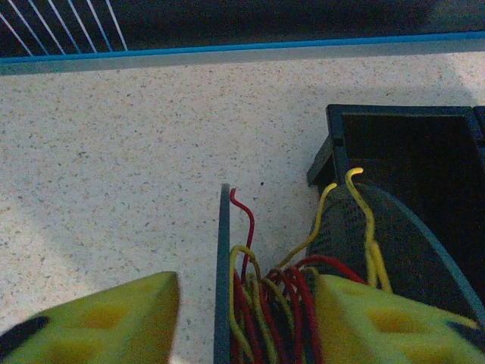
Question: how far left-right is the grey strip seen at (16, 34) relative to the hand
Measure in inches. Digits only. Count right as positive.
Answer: -10.1

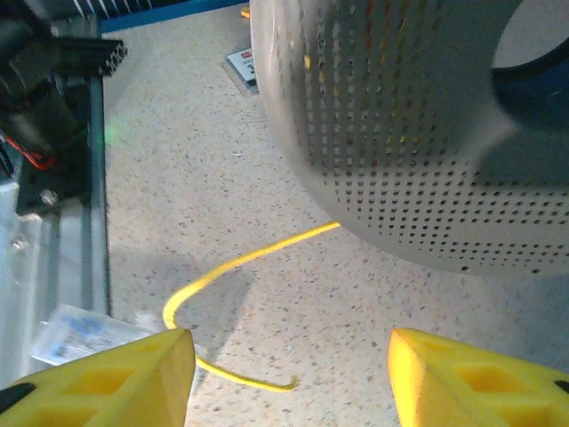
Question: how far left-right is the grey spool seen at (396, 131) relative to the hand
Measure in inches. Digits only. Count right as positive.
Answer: 1.4

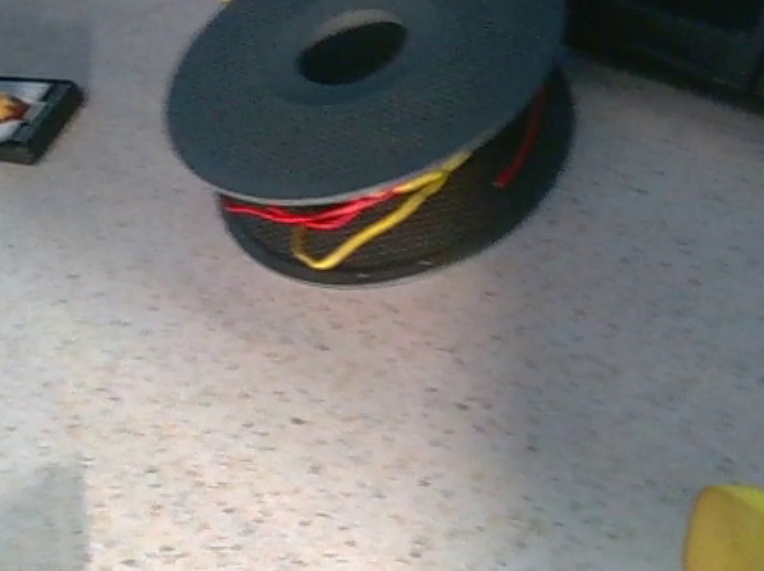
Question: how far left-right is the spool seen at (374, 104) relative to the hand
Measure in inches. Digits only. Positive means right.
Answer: 1.1

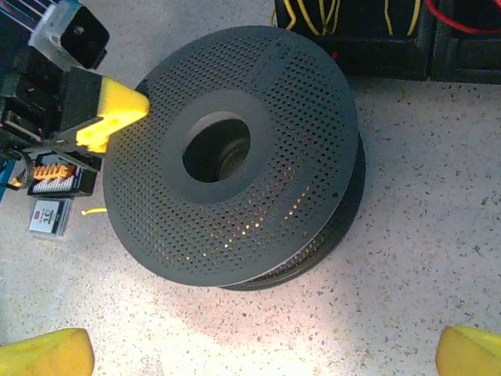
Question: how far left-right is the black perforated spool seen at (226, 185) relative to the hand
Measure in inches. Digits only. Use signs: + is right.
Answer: -0.9

